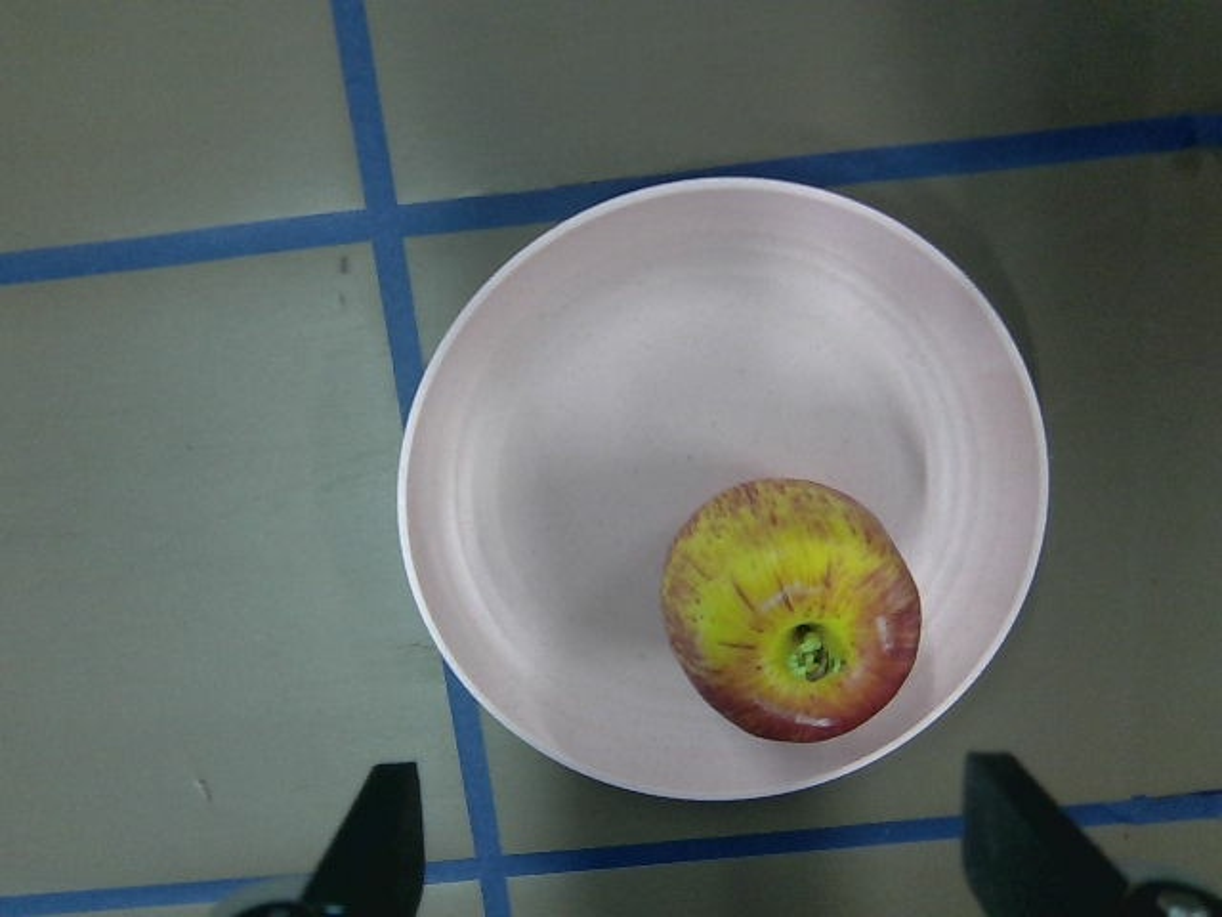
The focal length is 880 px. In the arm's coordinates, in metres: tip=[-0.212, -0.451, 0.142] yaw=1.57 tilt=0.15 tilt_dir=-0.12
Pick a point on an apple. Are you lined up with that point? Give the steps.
Apple: pixel (791, 602)
Where the gripper would land: (665, 577)
Gap right in the picture ≈ 0.032 m
Gap up in the picture ≈ 0.003 m
Picture right, in the arm's axes = (cos(yaw), sin(yaw)) = (cos(1.57), sin(1.57)) = (0.001, 1.000)
Picture up, in the arm's axes = (-sin(yaw), cos(yaw)) = (-1.000, 0.001)
Move = gap right × picture right + gap up × picture up = 0.032 × (0.001, 1.000) + 0.003 × (-1.000, 0.001) = (-0.003, 0.032) m
New position = tip + move = (-0.212, -0.451) + (-0.003, 0.032) = (-0.215, -0.419) m
Length of the move = √((-0.003)² + 0.032²) = 0.032 m
Lined up (within 0.02 m)? 0.032 ≥ 0.02, so no
